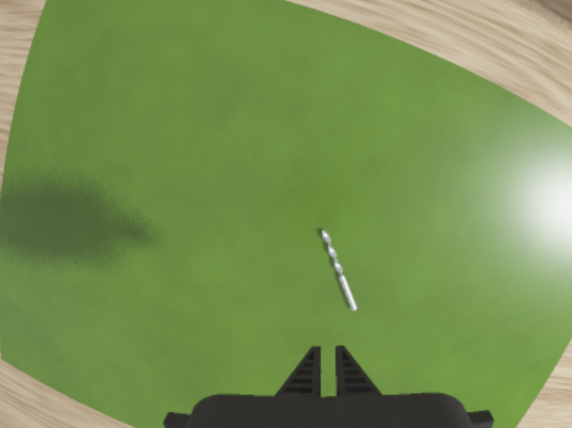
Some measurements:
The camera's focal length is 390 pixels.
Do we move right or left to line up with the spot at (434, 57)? The answer is right.
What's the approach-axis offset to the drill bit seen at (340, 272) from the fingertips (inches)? It's 4.7in.
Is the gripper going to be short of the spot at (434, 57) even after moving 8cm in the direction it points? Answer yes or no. Yes.
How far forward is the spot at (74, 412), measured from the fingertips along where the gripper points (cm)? Looks like 11.4cm.
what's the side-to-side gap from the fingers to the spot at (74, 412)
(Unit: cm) 25.4cm to the left.
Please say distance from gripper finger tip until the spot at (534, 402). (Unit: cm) About 27.7cm from the spot at (534, 402).
